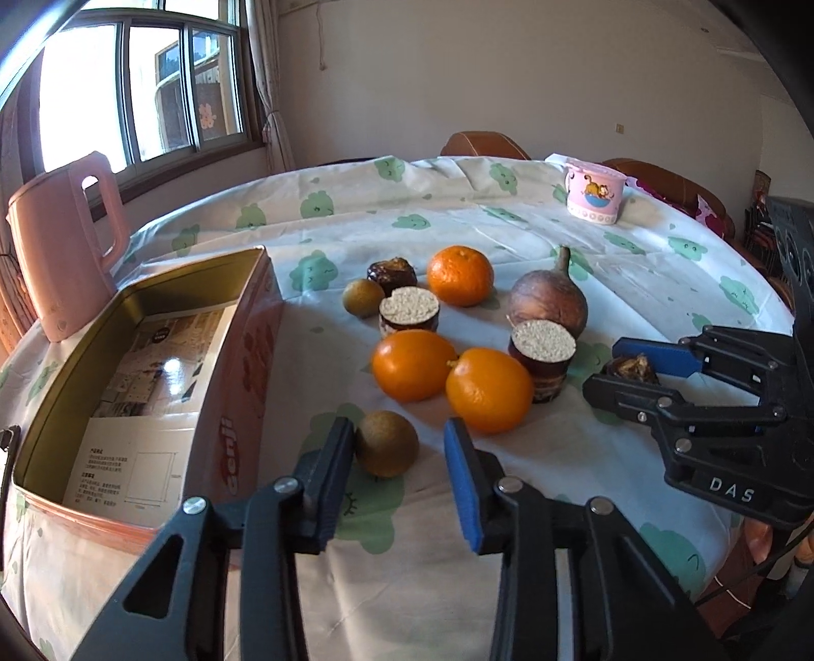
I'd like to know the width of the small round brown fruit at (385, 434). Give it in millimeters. 23 mm.
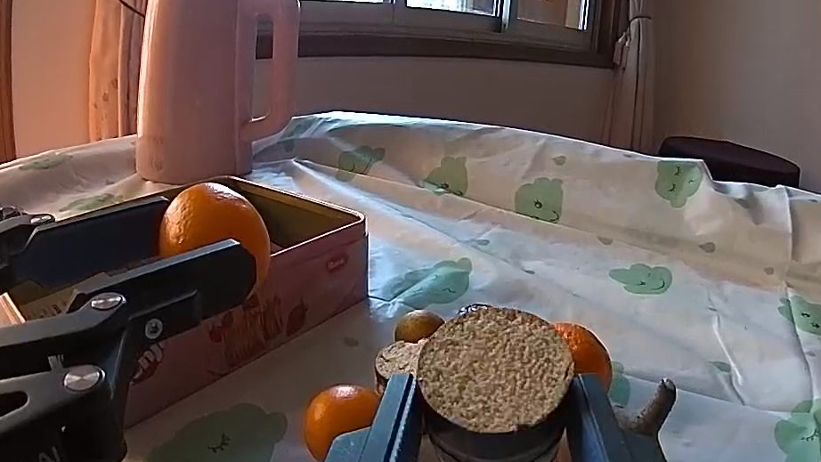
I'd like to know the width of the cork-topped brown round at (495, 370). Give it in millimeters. 32 mm.
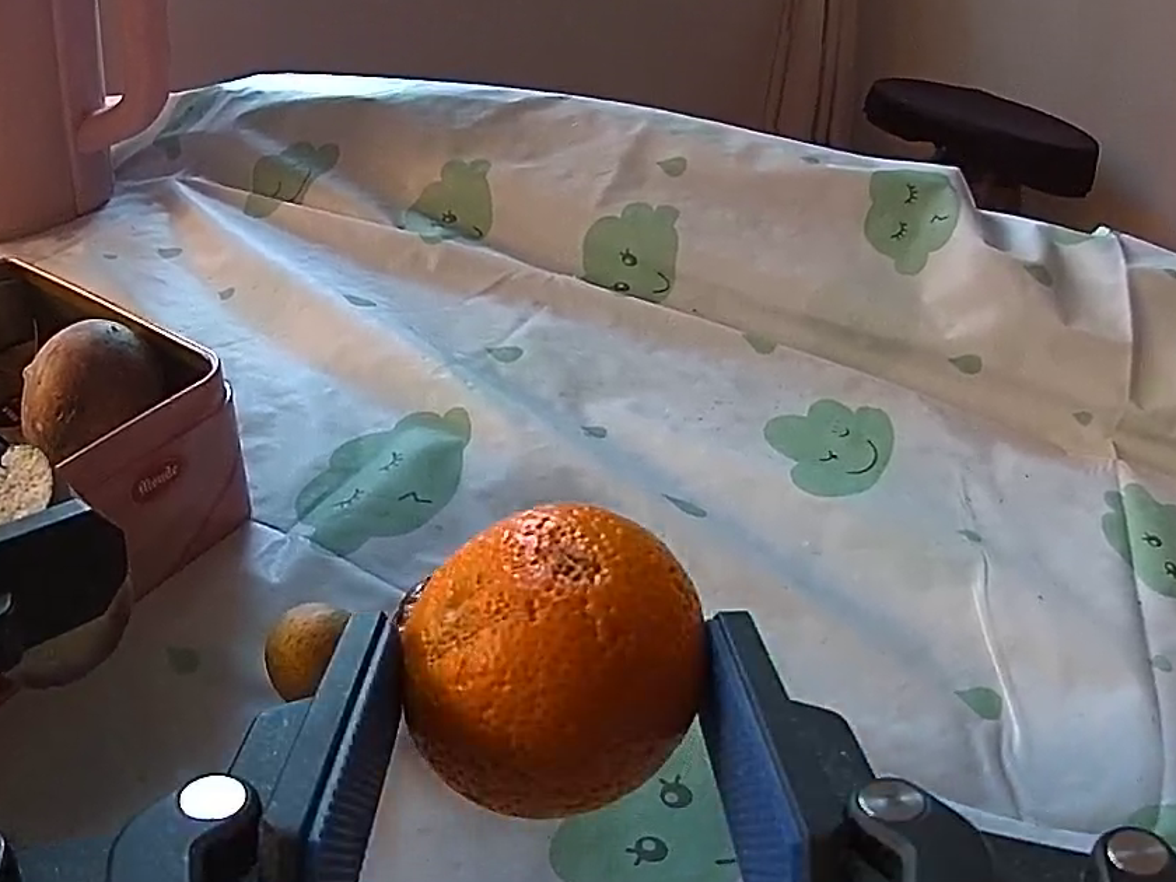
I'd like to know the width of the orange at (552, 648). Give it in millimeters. 43 mm.
